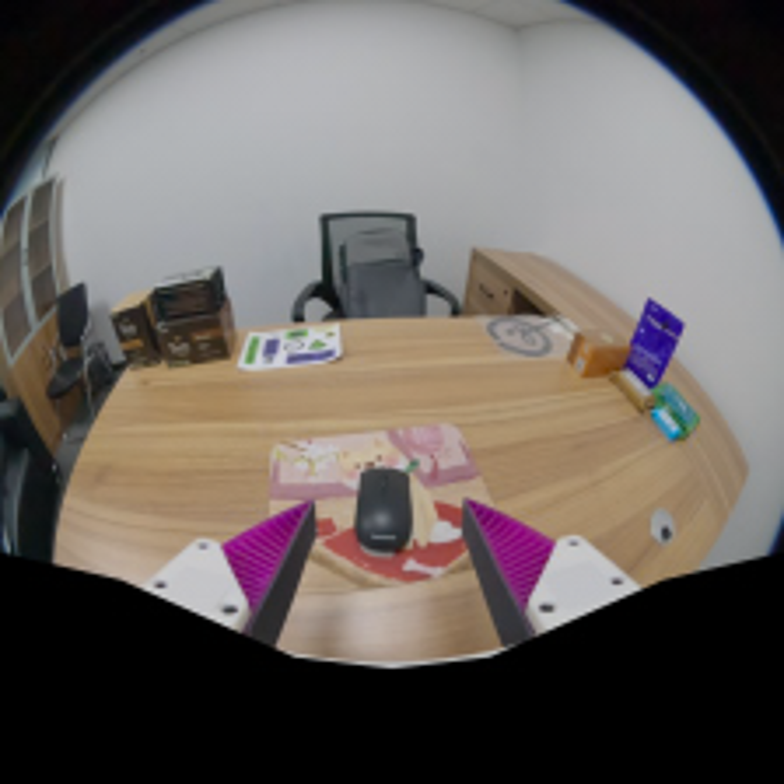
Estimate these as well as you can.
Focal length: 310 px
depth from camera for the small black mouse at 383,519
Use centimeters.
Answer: 28 cm
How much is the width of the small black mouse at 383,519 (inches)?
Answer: 2 in
